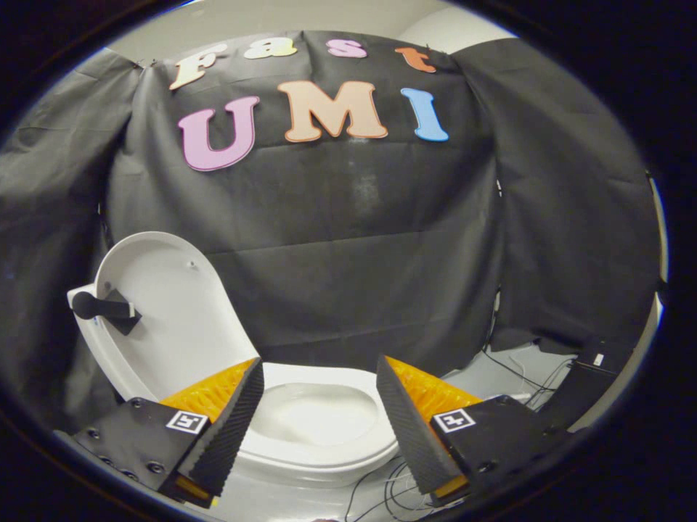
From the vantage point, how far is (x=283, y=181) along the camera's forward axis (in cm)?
69.4

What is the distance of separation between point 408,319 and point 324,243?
0.45 meters

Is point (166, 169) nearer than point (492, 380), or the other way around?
point (166, 169)

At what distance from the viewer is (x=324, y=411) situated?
0.44m

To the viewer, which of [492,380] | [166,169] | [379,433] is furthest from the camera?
[492,380]

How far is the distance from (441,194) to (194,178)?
2.890 feet

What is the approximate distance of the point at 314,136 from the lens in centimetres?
66.1

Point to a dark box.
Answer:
(581, 385)

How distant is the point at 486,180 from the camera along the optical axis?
865mm

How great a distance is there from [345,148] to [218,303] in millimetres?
654

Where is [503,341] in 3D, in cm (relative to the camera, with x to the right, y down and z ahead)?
(77.5, 43.3, 92.5)

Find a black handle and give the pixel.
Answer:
[102, 308]

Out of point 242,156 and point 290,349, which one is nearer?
point 242,156

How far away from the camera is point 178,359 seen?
35.1 cm

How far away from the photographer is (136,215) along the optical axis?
0.54 metres

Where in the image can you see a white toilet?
(320, 446)

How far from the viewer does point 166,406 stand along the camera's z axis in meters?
0.06

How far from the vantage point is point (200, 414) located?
0.06 metres

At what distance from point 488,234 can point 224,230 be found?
39.27 inches

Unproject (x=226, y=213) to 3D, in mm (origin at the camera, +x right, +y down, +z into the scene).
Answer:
(-382, -177, 668)
